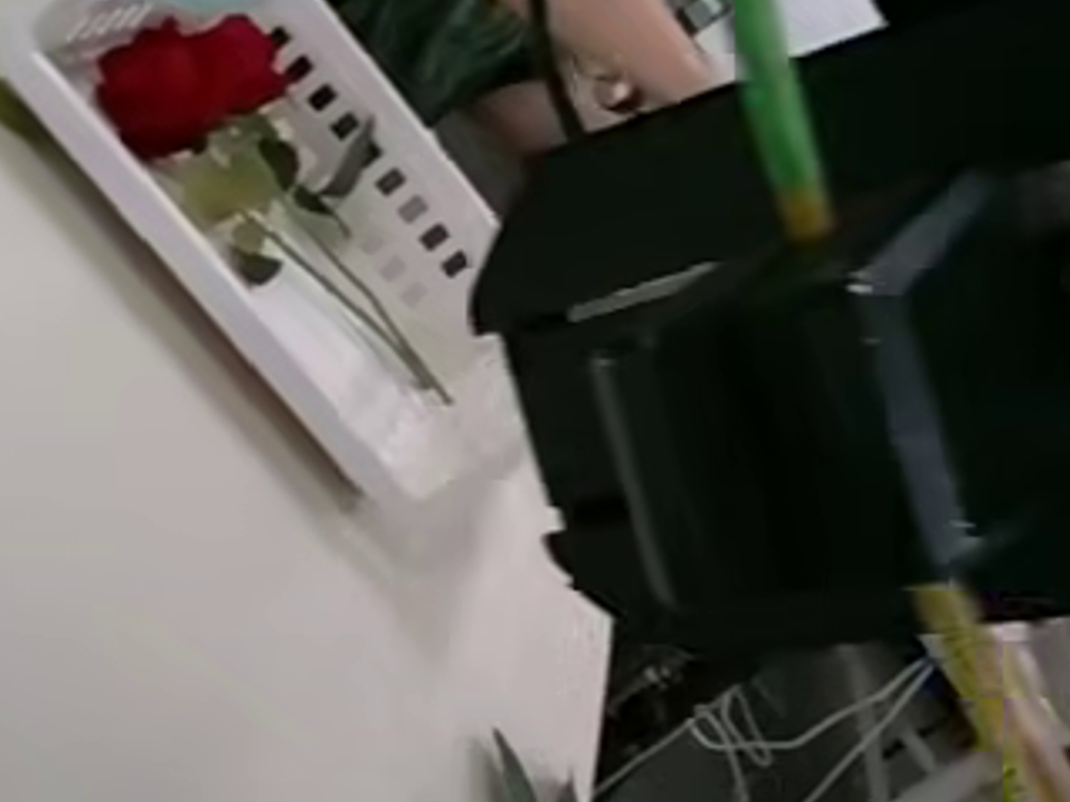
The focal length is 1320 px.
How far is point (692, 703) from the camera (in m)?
1.26
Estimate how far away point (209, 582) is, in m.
0.59
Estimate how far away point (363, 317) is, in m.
0.90
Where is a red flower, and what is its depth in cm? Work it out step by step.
Pixel: (189, 78)
Opposite edges: (156, 23), (220, 126)
Span in the image = sqrt((220 - 156)^2 + (126 - 23)^2) = 121 px
Physical span: about 6.8 cm
Depth = focal length * physical span / span in the image = 1320 * 6.8 / 121 = 74.2 cm
